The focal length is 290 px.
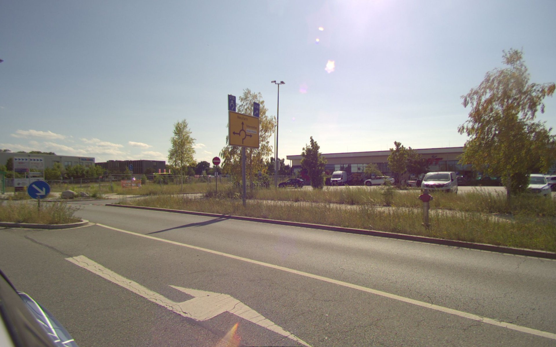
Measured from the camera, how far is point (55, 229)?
806cm

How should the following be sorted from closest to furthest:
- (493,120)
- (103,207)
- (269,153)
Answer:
(493,120)
(103,207)
(269,153)

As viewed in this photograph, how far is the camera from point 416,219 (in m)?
7.74

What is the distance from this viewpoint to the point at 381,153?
55.6 metres

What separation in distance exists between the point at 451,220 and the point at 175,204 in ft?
39.1

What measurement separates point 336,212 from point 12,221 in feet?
32.3

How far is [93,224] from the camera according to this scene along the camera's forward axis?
352 inches

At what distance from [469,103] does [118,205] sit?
708 inches

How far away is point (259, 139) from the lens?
12.8m

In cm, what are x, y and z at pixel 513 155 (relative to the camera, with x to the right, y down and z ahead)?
(973, -67, 1173)

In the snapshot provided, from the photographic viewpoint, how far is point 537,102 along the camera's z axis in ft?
36.6

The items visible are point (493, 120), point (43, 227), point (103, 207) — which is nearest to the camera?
point (43, 227)

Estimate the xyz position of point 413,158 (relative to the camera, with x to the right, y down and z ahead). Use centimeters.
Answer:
(2757, -261, 5692)

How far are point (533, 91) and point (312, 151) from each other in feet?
48.5

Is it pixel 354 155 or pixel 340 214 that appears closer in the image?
pixel 340 214

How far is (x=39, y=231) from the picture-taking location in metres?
7.83

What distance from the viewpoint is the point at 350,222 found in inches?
354

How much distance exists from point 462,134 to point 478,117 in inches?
34.7

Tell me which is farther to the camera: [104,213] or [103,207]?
[103,207]

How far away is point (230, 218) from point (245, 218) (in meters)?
0.74

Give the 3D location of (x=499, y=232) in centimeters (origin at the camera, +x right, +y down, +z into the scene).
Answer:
(536, 139, 685)

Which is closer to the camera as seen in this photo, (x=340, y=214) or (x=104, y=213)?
(x=340, y=214)

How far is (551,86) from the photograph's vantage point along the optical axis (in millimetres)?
10820
